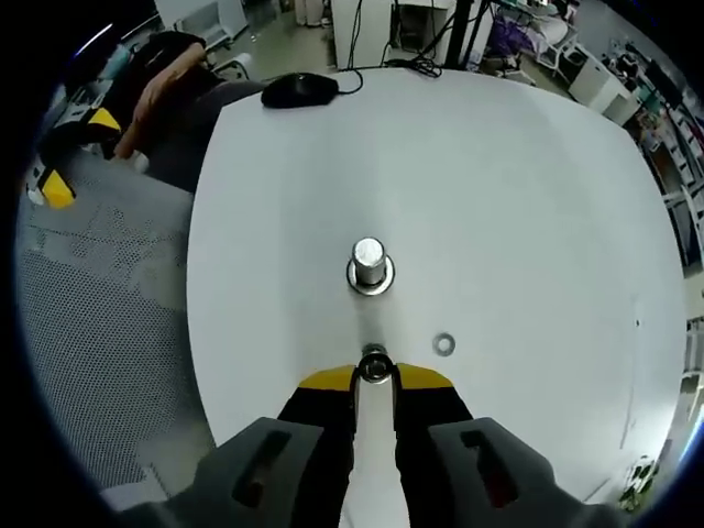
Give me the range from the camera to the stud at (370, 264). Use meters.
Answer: 0.121 meters
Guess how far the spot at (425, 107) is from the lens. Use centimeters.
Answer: 24.0 centimeters
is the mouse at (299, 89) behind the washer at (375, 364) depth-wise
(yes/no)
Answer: Yes
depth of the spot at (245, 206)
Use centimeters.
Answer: 21.0 centimeters
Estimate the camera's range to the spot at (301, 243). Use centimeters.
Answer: 19.7 centimeters
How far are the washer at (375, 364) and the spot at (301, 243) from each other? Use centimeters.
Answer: 12.3 centimeters
